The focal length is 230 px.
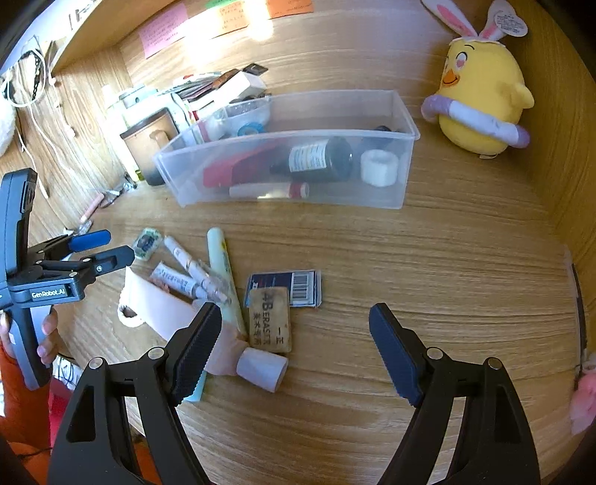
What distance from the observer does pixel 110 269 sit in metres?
0.147

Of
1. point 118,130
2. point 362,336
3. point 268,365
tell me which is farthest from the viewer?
point 118,130

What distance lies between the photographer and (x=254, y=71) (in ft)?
1.042

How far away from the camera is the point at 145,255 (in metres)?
0.209

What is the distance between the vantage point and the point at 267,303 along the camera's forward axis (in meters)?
0.134

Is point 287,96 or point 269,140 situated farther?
point 287,96

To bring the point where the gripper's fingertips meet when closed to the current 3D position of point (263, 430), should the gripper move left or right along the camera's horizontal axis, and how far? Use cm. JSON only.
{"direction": "left", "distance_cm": 1.8}

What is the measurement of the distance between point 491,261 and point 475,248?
0.059 feet

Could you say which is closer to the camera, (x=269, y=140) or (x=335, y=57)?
(x=269, y=140)

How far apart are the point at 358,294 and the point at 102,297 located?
264 mm

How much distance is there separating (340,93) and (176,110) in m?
0.263

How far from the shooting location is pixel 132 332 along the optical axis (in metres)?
0.154

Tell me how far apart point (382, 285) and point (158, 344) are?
17.1 centimetres

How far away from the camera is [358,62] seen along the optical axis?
11.07 inches

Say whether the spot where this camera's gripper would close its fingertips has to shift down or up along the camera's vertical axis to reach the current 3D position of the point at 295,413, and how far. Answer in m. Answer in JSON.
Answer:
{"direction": "down", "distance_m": 0.055}

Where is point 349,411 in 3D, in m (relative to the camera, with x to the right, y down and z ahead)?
(0.030, 0.088, 0.098)

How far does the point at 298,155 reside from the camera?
0.173 metres

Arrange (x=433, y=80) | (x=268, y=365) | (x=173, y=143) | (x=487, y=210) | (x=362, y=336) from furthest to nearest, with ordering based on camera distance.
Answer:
(x=433, y=80)
(x=173, y=143)
(x=487, y=210)
(x=362, y=336)
(x=268, y=365)

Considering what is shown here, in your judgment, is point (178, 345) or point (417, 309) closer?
point (178, 345)

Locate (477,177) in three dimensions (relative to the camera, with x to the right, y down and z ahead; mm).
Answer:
(216, -82, 198)

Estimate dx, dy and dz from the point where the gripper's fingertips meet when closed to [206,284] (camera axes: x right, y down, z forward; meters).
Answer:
(-0.060, -0.012, 0.016)

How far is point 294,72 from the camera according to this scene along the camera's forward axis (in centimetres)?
32.3

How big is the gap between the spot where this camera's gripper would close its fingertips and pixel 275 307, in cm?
1.2

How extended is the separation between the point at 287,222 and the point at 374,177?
0.280 ft

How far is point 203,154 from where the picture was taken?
0.192 meters

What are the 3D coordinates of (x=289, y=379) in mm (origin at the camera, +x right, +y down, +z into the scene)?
(-3, 77, 117)

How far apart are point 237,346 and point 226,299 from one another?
3.2 cm
